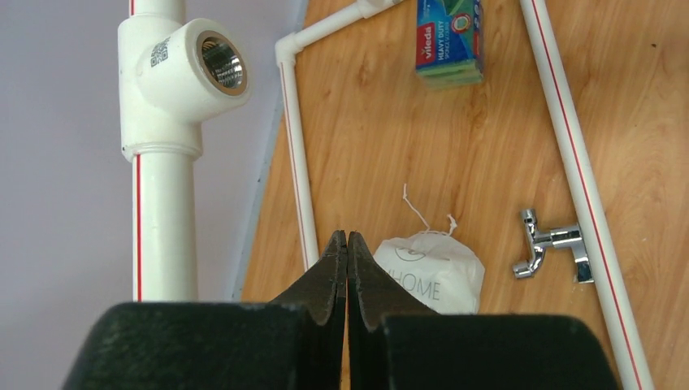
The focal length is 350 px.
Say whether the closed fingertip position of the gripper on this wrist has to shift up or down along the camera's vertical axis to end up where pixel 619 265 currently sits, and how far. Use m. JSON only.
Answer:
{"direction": "down", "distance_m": 0.055}

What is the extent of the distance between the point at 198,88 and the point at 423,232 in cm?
36.6

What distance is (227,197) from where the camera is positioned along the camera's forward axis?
2.015ft

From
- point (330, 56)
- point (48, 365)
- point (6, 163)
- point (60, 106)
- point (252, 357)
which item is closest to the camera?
point (252, 357)

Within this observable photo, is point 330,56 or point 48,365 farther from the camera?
point 330,56

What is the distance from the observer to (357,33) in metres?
0.570

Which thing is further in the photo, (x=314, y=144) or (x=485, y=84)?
(x=314, y=144)

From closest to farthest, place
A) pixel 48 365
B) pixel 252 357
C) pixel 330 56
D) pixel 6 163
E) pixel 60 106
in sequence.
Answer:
pixel 252 357 < pixel 6 163 < pixel 60 106 < pixel 48 365 < pixel 330 56

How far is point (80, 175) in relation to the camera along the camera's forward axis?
0.420 metres

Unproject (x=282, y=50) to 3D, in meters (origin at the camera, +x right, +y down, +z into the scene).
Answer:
(-0.122, -0.262, 0.621)

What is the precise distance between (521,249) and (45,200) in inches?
22.06

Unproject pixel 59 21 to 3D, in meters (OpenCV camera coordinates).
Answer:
(-0.314, -0.191, 0.374)

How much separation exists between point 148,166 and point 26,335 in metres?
0.439

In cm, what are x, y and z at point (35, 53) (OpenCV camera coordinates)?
(-33.0, -15.2, 36.4)

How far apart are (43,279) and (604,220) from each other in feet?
2.115

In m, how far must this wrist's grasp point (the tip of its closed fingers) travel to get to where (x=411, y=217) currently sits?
0.360

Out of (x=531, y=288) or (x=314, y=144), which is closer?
(x=531, y=288)

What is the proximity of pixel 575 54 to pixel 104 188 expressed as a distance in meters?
0.606

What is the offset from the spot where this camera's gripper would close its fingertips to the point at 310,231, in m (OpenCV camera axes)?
(-0.063, 0.036, 0.414)

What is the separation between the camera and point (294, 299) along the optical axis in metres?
0.081

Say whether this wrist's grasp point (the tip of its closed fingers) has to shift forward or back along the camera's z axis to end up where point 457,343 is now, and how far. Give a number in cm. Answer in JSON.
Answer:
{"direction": "back", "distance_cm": 11.7}

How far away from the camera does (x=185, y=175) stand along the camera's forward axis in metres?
0.144

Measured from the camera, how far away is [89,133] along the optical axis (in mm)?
419

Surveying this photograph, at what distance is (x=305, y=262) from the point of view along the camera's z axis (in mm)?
579

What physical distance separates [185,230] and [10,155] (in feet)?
1.215

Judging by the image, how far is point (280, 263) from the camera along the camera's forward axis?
0.607 m

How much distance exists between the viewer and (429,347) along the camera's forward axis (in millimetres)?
33
